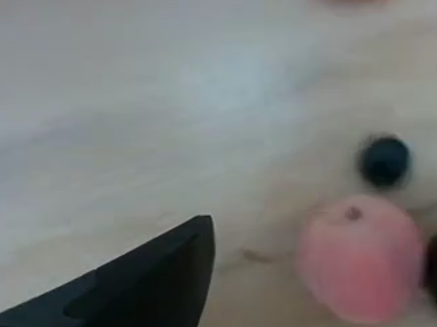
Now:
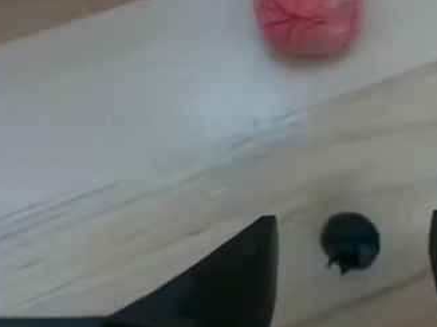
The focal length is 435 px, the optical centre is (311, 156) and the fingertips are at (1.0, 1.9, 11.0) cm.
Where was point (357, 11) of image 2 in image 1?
out of view
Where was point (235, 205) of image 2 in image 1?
[274, 129]
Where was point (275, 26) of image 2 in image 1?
out of view
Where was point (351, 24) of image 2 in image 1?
out of view
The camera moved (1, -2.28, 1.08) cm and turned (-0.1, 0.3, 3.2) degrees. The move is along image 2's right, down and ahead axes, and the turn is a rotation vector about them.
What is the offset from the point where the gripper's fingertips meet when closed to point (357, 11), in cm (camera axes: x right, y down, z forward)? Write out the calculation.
In image 1: out of view, so can't triangulate
Estimated depth ≈ 11.5 cm
Right of the camera = (x - centre x) · depth / focal length = (357 - 311) · 11.5 / 435 = 1.2 cm
Down from the camera = (y - centre y) · depth / focal length = (11 - 156) · 11.5 / 435 = -3.8 cm
Offset = (right, down, depth) - fingertips = (1.2, -3.8, 11.5) - (1.0, 1.9, 11.0) = (0.2, -5.7, 0.5) cm
Between the fingers? no
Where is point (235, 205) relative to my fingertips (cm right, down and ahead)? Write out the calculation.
In image 1: (274, 129)
Lens distortion: small
Without the rotation = (274, 129) rotated by (0.1, -0.3, -3.2) degrees = (270, 130)
Shift in y = 130 - 205 = -75 px
Pixels from centre = 130 - 156 = -26 px
Depth = (focal length · move down - pixels from centre · move ahead) / shift = (435 · (-2.28) - (-26) · 1.08) / (-75) = (-991.8 - (-28.08)) / (-75) = -963.72 / (-75) = 12.8 cm
Right of the camera = (x - centre x) · depth / focal length = (235 - 311) · 12.8 / 435 = -2.2 cm
Down from the camera = (y - centre y) · depth / focal length = (205 - 156) · 12.8 / 435 = 1.4 cm
Offset = (right, down, depth) - fingertips = (-2.2, 1.4, 12.8) - (1.0, 1.9, 11.0) = (-3.2, -0.5, 1.8) cm
Between the fingers? no
